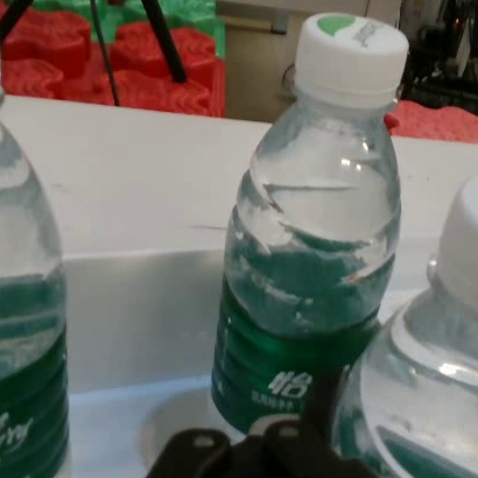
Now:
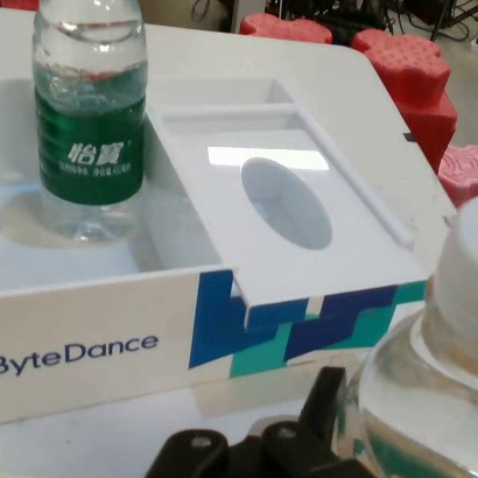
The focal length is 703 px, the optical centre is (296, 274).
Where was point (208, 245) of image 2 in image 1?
out of view
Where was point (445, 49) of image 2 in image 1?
out of view
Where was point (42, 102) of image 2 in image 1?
[238, 309]
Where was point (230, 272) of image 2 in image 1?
out of view
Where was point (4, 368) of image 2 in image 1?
out of view
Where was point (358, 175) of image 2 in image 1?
out of view
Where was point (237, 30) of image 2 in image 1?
hidden
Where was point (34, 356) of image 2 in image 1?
out of view
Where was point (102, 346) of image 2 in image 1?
out of view
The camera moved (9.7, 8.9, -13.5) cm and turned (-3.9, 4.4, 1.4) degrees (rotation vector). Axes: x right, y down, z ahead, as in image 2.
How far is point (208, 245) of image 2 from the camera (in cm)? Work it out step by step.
Same point in image 1: out of view, so can't triangulate
Estimated depth ≈ 34.5 cm
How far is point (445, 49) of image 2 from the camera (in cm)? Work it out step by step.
Same point in image 1: out of view, so can't triangulate
Estimated depth ≈ 231.5 cm
